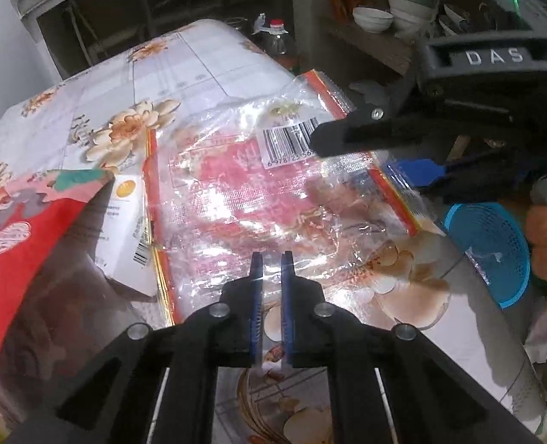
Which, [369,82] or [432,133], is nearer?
[432,133]

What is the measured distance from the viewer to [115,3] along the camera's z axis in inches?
30.88

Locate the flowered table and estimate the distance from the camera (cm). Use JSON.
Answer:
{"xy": [194, 65], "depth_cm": 29.7}

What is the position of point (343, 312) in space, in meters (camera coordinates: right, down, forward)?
(0.023, 0.030, 0.080)

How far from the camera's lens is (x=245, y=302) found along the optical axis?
8.9 cm

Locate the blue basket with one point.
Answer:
(489,248)

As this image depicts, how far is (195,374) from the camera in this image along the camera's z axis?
55 mm

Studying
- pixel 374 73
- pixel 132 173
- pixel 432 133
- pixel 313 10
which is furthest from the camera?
pixel 374 73

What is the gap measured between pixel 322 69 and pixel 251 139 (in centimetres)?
95.1

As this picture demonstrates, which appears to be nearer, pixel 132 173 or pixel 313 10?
pixel 132 173

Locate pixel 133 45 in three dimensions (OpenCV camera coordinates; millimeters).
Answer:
(-753, -911, 1013)

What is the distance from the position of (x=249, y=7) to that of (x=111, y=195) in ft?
4.638

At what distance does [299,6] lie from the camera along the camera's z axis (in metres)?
0.713

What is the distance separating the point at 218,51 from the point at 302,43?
2.325ft

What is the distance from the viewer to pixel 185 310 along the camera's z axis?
0.129 m

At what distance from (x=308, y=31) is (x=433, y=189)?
921 mm

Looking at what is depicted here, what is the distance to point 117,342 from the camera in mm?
62

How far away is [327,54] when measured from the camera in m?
0.851

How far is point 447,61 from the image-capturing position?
0.192 feet
